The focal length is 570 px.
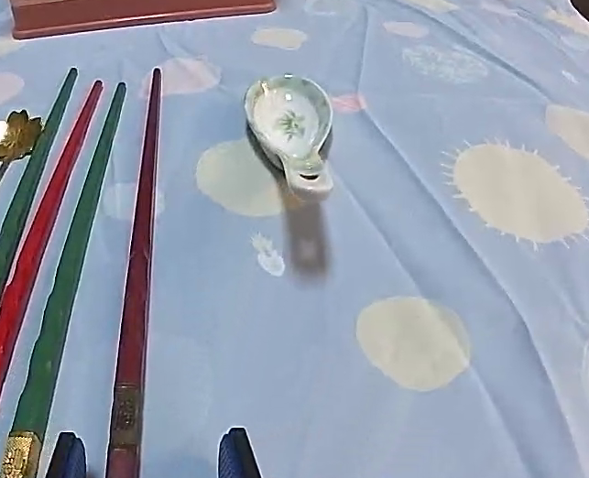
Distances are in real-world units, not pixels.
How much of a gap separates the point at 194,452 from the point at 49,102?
20.8 centimetres

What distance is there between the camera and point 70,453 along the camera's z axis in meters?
0.10

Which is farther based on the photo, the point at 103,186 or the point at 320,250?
the point at 103,186

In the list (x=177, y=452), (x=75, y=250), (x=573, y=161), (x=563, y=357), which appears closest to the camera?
(x=177, y=452)

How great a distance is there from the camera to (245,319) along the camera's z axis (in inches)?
6.42

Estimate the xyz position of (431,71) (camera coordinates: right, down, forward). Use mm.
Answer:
(80, -94, 306)

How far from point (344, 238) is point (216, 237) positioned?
4.3 cm

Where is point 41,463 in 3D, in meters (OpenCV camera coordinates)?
(-0.060, 0.055, 0.121)

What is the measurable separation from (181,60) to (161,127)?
0.07 meters

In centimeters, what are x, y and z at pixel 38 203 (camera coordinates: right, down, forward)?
(-9.6, -1.5, 20.0)

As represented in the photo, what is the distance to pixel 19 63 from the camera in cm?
30.7

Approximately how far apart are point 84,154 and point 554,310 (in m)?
0.19

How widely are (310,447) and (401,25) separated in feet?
1.02

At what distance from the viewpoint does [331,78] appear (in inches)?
11.39

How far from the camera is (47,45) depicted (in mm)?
331

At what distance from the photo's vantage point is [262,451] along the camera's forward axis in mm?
131

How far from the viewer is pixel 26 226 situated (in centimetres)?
18.9

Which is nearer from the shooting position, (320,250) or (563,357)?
(563,357)

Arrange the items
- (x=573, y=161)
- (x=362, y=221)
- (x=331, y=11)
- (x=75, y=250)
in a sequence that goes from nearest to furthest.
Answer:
1. (x=75, y=250)
2. (x=362, y=221)
3. (x=573, y=161)
4. (x=331, y=11)

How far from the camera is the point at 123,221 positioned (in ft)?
0.64

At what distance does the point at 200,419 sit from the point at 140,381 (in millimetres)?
19

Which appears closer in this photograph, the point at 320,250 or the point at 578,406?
the point at 578,406

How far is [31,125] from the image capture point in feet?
0.77
